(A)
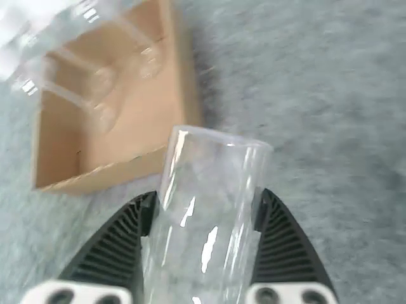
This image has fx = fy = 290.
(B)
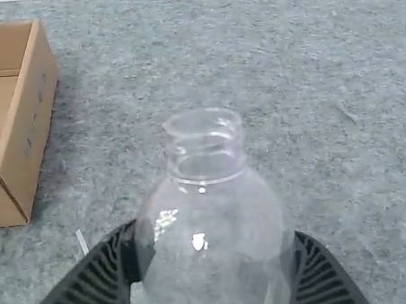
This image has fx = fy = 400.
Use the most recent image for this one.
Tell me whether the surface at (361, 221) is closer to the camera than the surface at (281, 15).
Yes.
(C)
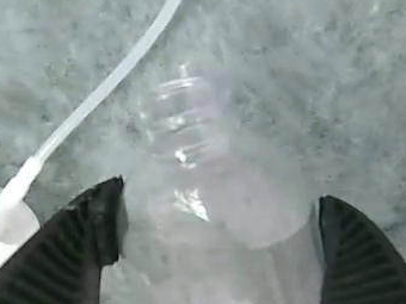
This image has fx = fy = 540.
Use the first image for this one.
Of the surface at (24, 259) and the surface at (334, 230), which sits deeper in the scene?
The surface at (24, 259).
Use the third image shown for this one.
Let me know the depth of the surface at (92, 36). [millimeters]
143 millimeters.
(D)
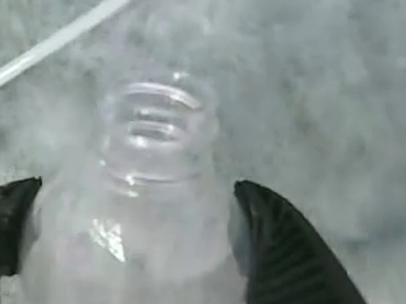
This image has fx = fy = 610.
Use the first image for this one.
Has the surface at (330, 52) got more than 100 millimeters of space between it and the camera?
Yes.
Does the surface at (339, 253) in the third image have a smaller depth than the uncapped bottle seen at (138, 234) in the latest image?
Yes.
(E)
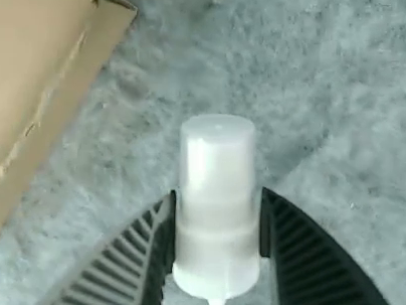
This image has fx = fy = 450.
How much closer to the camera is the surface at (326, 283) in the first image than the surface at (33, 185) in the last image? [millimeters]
178 millimeters.
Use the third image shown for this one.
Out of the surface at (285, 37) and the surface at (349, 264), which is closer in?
The surface at (349, 264).
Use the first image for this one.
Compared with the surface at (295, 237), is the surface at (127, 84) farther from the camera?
Yes.
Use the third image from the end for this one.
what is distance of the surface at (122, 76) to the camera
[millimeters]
146 millimeters.
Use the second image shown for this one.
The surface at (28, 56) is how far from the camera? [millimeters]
302 millimeters.
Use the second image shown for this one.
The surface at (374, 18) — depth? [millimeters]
441 millimeters.
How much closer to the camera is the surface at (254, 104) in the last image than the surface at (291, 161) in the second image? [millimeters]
83 millimeters.
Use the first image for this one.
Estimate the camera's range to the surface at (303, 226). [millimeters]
221 millimeters.
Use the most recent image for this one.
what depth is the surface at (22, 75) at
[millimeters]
250 millimeters.
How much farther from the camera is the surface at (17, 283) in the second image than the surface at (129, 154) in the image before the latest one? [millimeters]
111 millimeters.
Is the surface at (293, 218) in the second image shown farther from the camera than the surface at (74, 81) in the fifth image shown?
Yes.
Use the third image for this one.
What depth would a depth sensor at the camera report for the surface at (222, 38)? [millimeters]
147 millimeters.
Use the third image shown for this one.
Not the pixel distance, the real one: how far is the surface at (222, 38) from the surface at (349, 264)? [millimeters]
70 millimeters.
